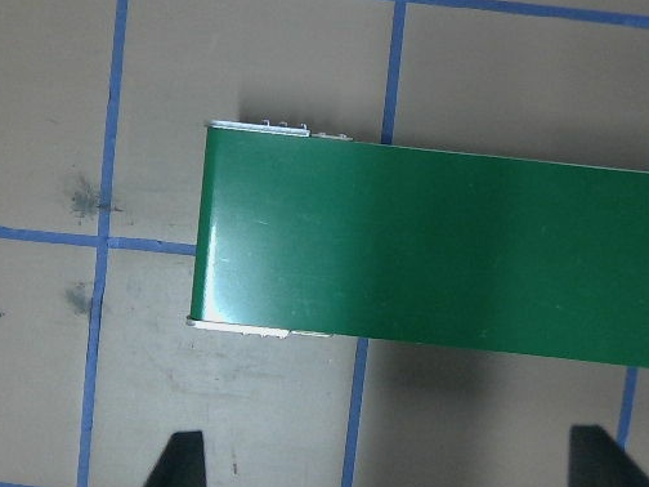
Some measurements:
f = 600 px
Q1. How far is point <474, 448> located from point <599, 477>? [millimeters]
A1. roughly 442 mm

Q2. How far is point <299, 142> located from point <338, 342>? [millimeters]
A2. roughly 190 mm

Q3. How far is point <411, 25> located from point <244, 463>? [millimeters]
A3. roughly 419 mm

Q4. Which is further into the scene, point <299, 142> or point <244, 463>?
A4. point <244, 463>

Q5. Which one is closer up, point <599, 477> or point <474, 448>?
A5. point <599, 477>

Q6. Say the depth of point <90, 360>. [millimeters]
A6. roughly 550 mm

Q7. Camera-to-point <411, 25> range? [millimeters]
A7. roughly 509 mm

